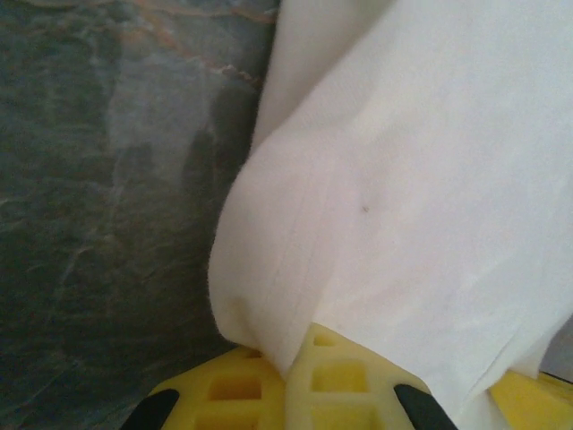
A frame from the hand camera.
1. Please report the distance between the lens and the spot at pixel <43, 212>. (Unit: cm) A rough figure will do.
6 cm
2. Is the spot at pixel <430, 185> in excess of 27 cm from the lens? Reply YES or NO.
NO
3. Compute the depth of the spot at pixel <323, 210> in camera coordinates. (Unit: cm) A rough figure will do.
8 cm
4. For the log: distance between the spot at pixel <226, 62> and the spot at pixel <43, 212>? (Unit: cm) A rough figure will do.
4 cm
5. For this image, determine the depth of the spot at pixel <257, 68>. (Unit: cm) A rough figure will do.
7 cm
